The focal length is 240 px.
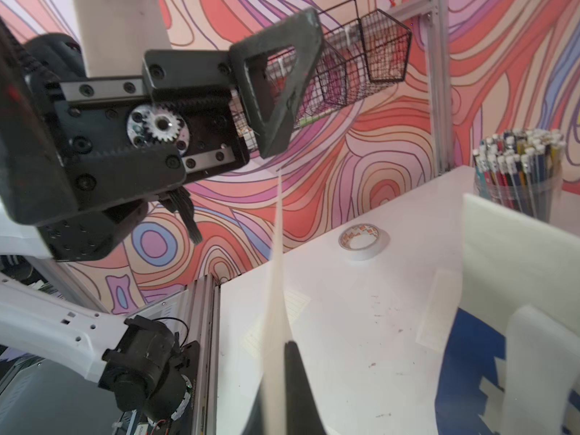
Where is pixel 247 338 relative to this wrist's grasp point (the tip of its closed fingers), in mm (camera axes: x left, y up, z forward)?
(80, -160, 358)

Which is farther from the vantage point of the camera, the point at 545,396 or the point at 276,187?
the point at 276,187

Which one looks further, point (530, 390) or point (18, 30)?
point (18, 30)

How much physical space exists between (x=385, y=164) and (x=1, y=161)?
0.71m

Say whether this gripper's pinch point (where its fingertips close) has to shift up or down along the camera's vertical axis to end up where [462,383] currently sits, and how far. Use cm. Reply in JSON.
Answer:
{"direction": "down", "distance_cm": 5.3}

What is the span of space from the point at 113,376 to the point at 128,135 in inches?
12.45

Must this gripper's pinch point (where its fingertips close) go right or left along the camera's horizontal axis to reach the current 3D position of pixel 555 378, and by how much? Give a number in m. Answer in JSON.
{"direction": "right", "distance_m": 0.106}

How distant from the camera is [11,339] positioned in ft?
0.95

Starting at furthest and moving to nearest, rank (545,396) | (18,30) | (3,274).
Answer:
(18,30)
(3,274)
(545,396)

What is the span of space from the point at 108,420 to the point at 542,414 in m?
0.57

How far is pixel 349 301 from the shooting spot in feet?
1.44

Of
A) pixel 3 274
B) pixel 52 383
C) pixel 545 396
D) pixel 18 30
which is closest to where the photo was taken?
pixel 545 396

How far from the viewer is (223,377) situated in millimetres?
405

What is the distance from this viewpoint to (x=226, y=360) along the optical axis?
0.43 metres

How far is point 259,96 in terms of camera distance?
0.16 metres

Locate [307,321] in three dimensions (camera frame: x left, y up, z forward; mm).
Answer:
(-31, -173, 435)

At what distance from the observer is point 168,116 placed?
5.73 inches

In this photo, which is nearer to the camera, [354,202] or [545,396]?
[545,396]

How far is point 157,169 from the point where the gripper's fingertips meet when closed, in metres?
0.11

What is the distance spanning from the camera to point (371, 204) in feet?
2.36

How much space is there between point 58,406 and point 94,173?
0.63m

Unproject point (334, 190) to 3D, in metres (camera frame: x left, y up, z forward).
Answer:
(-0.122, 0.071, 0.676)

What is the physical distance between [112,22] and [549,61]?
63.9 centimetres

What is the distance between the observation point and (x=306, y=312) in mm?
452

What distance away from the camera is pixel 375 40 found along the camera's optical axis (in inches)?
21.06

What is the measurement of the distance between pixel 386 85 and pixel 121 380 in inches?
25.83

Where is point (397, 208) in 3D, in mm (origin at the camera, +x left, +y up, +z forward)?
(-268, 20, 610)
